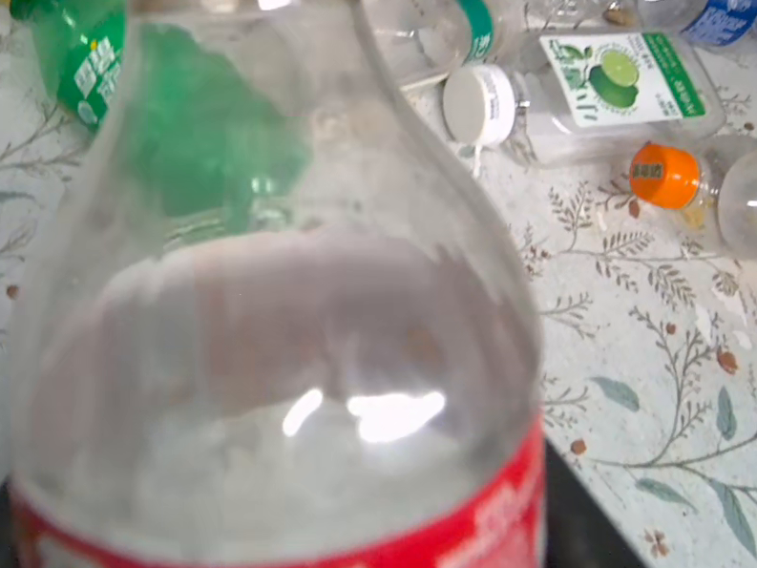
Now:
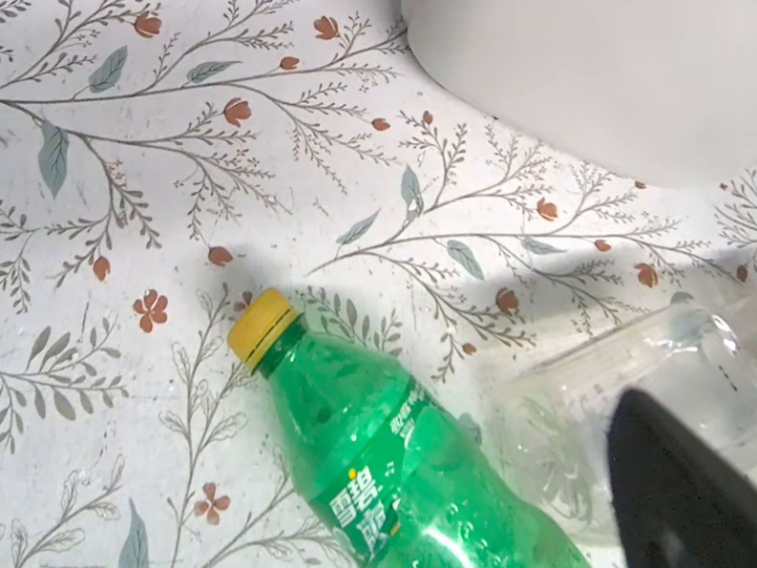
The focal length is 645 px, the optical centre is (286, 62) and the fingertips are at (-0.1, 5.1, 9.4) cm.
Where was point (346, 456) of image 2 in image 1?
[85, 32]
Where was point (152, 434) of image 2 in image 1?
out of view
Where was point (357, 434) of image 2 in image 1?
[97, 16]
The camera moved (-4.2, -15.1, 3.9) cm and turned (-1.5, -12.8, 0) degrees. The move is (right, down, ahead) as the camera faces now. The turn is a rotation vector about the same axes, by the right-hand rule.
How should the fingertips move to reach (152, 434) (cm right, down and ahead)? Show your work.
Same point in image 1: out of view, so can't triangulate
Depth by eye: about 28.1 cm
Right of the camera: about -5.9 cm
Down from the camera: about 15.2 cm
From the fingertips = (right, down, depth) - fingertips = (-5.9, 15.2, 28.1) - (-0.1, 5.1, 9.4) = (-5.8, 10.1, 18.7) cm
If I closed now, would that point be between the fingertips? no
